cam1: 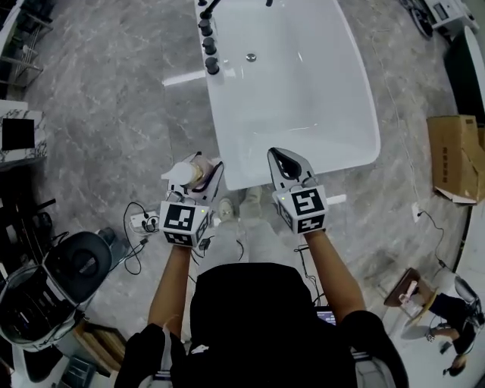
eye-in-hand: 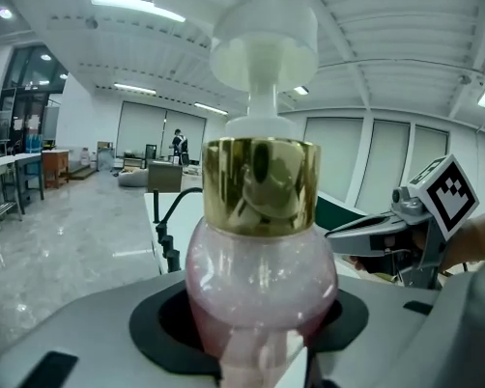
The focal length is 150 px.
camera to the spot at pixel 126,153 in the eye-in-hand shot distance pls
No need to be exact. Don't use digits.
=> fourteen feet
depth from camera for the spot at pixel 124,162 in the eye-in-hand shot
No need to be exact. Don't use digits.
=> fourteen feet
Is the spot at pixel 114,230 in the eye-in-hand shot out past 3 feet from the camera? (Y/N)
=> Y
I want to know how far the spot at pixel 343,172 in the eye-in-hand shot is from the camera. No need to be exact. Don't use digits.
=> ten feet
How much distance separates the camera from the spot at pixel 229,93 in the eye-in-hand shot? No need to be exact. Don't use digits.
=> twelve feet
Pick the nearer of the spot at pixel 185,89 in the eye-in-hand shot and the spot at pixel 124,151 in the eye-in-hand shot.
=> the spot at pixel 185,89 in the eye-in-hand shot
